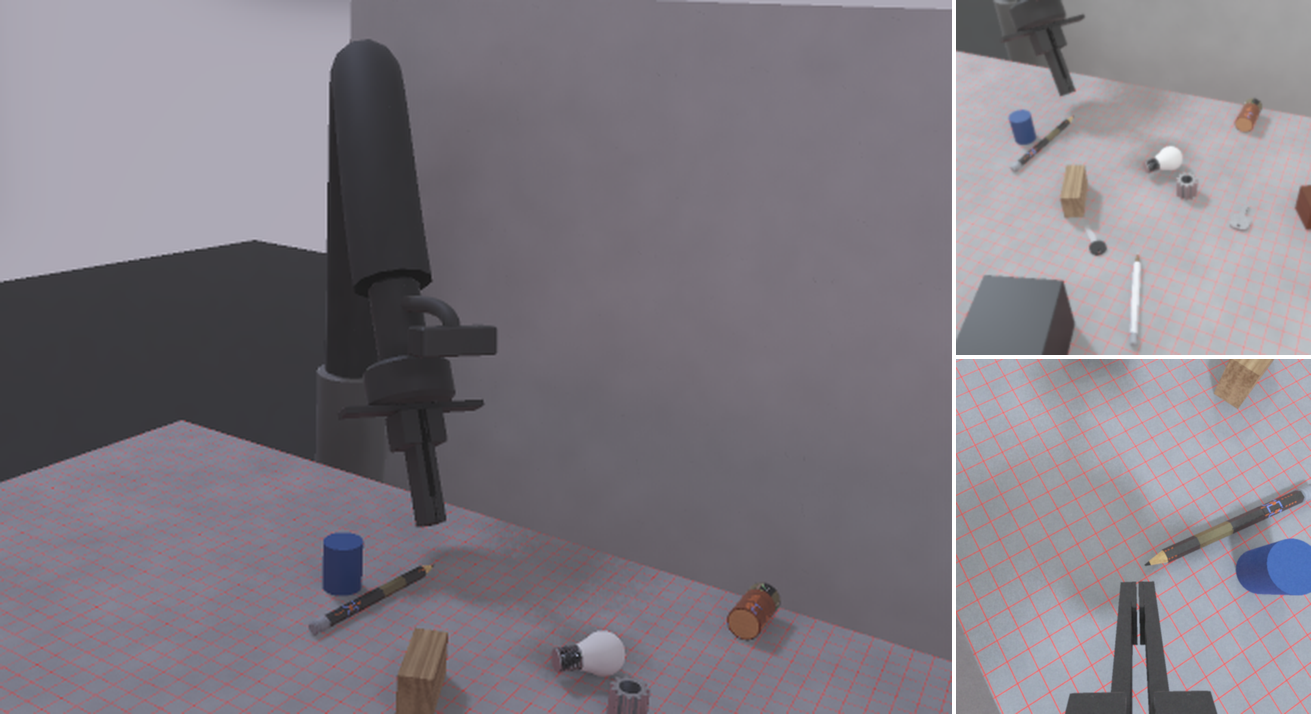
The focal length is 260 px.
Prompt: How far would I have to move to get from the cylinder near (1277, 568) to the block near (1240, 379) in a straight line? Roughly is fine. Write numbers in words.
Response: one hundred thirty-five millimetres

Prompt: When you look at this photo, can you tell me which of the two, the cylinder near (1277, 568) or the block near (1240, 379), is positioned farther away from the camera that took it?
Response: the block

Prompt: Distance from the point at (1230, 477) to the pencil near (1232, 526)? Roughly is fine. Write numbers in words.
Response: forty-two millimetres

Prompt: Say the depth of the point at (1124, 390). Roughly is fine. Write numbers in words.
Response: two hundred four millimetres

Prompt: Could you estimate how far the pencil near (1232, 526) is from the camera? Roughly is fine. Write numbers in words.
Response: one hundred seventy-five millimetres

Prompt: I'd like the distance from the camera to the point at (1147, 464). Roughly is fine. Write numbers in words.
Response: one hundred ninety-two millimetres

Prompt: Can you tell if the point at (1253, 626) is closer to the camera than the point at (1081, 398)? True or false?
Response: true

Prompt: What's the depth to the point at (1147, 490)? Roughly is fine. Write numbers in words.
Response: one hundred eighty-eight millimetres

